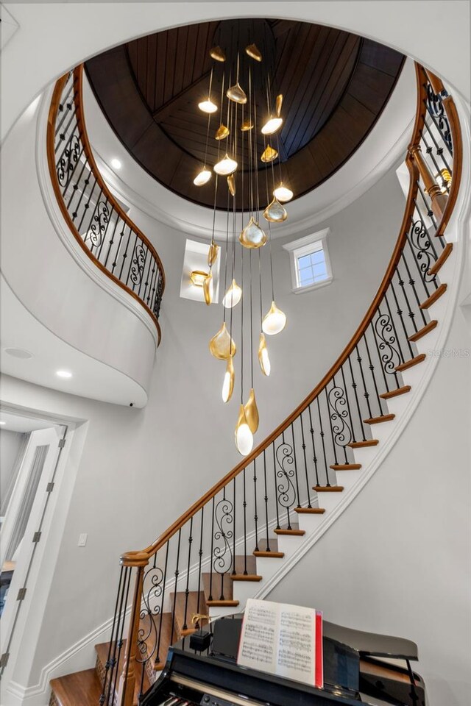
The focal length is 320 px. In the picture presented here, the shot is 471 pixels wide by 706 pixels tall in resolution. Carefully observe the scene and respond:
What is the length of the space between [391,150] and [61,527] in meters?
6.38

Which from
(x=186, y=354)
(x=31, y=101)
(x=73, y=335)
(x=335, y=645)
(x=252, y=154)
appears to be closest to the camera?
(x=31, y=101)

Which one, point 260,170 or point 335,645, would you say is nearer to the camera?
point 335,645

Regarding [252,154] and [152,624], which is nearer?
[152,624]

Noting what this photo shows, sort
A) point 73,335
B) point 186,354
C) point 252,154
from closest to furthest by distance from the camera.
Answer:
point 73,335
point 186,354
point 252,154

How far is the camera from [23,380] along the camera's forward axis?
265 cm

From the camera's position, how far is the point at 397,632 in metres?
2.21

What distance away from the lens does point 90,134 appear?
4.55 m

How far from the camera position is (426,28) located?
1149 millimetres

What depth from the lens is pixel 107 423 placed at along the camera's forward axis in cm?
361

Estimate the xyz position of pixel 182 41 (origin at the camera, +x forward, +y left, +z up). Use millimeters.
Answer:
(4184, 695, 4062)

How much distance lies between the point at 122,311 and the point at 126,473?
1.91 meters

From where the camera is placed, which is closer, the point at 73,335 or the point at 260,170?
the point at 73,335

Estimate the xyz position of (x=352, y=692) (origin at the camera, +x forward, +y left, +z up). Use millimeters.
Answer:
(1512, -549, -1599)

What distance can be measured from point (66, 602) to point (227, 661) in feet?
6.92

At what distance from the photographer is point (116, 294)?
2.94 m

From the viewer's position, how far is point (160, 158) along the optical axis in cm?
526

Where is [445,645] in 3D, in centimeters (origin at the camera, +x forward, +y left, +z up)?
(202, -132, -184)

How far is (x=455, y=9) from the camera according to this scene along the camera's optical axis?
3.59 ft

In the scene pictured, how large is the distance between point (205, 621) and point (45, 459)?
221 cm

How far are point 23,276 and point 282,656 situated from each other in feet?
7.66

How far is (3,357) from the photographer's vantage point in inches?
67.1

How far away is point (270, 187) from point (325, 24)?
485 cm
